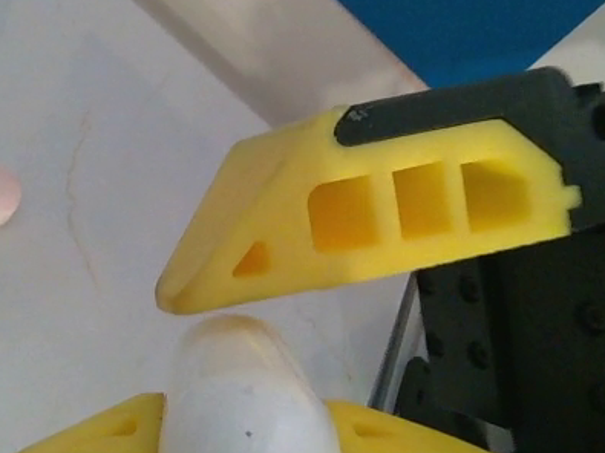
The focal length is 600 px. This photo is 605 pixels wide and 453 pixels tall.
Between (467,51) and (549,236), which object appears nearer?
(549,236)

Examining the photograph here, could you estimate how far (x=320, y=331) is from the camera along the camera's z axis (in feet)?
1.683

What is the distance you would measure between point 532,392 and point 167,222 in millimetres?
372

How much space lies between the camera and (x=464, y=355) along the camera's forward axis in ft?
0.492

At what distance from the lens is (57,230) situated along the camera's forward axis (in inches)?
15.74

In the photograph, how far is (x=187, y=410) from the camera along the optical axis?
0.066 metres

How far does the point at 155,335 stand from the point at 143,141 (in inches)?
7.32

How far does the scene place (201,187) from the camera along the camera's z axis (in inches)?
20.69

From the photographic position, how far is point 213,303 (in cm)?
8.9

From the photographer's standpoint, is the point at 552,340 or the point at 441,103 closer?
the point at 441,103

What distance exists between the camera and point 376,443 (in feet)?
0.252

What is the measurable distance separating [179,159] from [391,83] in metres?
0.273

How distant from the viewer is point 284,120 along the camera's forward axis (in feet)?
2.415

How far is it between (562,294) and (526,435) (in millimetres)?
36

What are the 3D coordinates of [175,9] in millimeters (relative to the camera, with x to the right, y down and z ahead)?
(-153, -261, 706)

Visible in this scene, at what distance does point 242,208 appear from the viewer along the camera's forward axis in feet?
0.296

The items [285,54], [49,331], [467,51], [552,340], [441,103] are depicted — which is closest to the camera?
[441,103]

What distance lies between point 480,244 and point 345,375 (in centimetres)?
42.5

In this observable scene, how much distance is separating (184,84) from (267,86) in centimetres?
14.3

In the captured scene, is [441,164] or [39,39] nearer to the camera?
[441,164]

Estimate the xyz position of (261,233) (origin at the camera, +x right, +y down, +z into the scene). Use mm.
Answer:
(-6, 1, 88)

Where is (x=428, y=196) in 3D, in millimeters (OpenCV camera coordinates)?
(19, -5, 95)

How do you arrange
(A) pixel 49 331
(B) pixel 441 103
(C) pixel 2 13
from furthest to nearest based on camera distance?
(C) pixel 2 13
(A) pixel 49 331
(B) pixel 441 103
